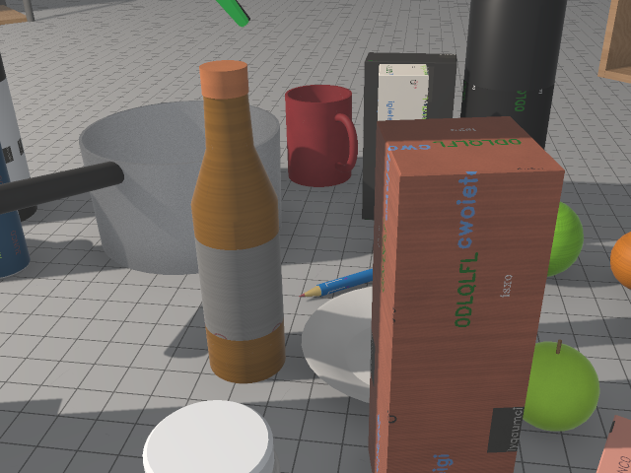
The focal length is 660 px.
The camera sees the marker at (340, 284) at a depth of 0.599 metres.
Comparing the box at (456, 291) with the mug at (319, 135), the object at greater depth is the mug.
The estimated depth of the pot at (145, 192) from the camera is 0.595 metres.
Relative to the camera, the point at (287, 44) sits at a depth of 1.563 metres.
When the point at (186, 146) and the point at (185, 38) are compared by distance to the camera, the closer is the point at (186, 146).
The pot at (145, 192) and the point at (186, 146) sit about 0.193 metres from each other.
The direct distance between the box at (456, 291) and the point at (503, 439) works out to 0.098 metres.
